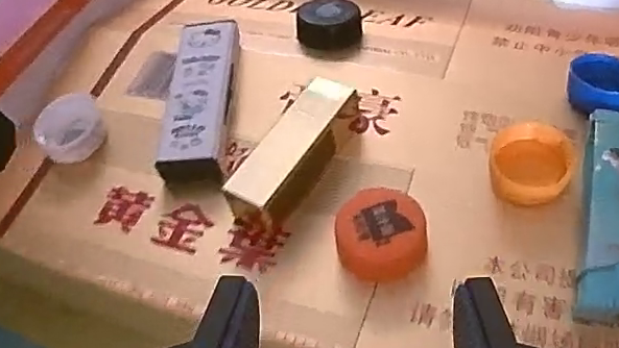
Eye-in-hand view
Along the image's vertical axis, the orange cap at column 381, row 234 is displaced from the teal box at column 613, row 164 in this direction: down.
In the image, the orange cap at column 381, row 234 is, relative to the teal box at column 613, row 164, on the left.
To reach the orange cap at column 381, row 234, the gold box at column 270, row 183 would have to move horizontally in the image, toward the right.
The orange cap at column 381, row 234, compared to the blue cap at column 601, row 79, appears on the left side in the image.
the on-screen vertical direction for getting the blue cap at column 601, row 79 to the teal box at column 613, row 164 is down
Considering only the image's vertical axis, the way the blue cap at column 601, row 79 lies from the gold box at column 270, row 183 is up.
